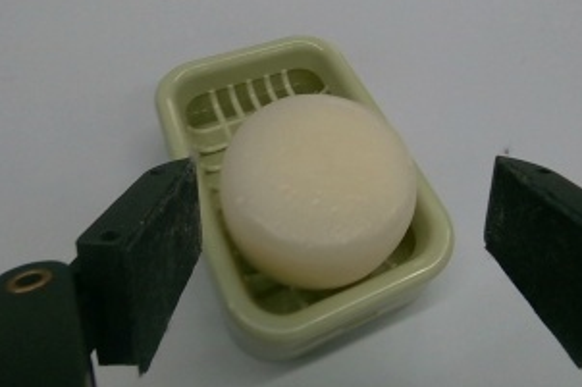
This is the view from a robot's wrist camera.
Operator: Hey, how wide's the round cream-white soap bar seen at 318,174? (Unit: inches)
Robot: Just about 2.6 in.
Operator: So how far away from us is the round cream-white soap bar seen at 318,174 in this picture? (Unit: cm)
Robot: The depth is 13.6 cm.
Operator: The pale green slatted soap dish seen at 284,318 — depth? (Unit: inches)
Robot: Maybe 5.0 in.
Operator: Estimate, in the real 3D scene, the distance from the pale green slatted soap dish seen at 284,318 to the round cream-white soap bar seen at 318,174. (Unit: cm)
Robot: They're about 4.6 cm apart.
